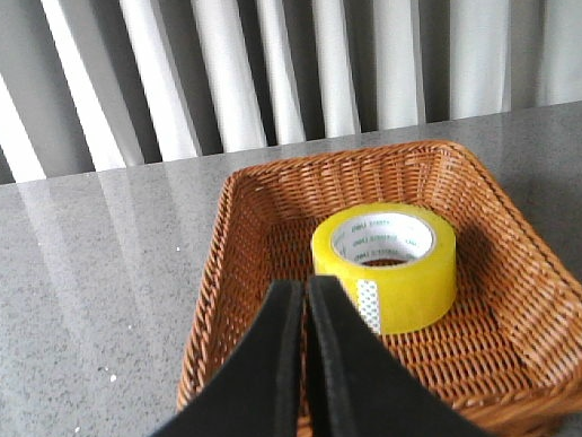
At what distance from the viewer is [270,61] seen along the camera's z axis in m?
0.734

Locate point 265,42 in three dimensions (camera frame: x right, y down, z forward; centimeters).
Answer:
(-3.4, -23.4, 72.2)

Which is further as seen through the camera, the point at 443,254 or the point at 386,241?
the point at 386,241

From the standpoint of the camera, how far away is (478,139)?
0.704 metres

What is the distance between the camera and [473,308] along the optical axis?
417 millimetres

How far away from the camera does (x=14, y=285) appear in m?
0.570

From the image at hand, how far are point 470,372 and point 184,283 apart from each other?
270 millimetres

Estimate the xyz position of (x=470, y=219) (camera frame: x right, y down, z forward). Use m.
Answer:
(0.156, 0.001, 0.476)

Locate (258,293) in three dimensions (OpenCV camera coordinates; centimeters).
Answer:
(-2.6, 6.1, 46.5)

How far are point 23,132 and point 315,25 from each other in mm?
418

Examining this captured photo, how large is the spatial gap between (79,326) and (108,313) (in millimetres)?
25

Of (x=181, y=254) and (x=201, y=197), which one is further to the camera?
(x=201, y=197)

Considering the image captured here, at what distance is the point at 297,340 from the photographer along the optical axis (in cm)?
9.0

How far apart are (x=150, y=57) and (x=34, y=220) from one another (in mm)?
249

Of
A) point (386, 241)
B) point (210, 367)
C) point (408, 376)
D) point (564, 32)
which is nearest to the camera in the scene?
point (408, 376)

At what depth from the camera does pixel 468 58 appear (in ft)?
2.407

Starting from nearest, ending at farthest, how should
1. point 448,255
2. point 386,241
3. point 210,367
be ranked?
point 210,367
point 448,255
point 386,241

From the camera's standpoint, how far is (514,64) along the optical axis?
0.749 meters

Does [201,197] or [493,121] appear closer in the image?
[201,197]

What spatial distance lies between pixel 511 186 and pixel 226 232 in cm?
31.9

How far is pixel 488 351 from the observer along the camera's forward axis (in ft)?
1.239

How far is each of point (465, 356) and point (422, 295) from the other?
48 mm

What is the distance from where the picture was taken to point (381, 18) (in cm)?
70.4
